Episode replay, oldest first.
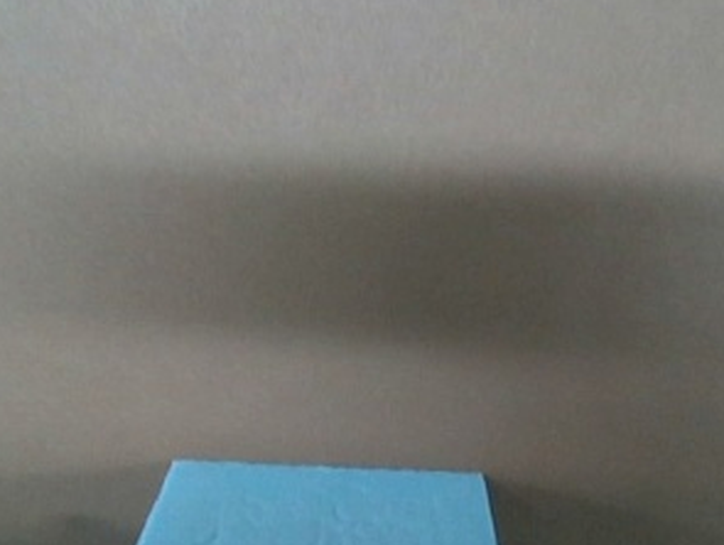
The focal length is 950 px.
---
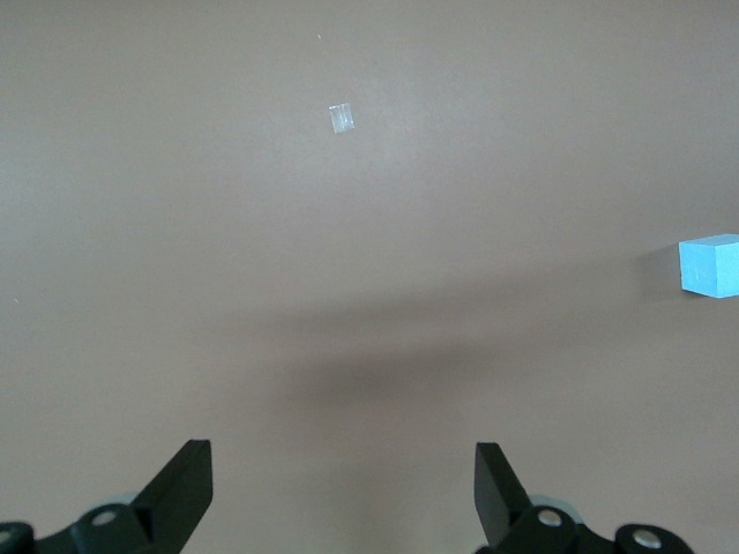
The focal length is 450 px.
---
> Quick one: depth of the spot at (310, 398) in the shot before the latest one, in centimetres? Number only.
18.1
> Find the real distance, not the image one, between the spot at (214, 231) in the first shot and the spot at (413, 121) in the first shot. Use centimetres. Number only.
4.1
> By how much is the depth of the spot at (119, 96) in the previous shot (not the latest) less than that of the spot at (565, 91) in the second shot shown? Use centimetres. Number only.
34.6
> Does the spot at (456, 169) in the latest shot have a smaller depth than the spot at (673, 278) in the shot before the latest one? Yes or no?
No
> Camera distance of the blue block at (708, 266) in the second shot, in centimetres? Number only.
51.2
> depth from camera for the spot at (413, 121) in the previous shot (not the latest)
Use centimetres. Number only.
16.7
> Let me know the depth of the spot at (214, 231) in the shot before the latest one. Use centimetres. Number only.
17.3
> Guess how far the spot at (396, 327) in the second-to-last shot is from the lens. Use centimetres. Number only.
17.7
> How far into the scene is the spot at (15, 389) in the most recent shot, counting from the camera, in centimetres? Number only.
59.8
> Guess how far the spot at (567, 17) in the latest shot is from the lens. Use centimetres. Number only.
49.8
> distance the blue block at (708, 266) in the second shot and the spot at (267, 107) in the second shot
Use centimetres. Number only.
54.4
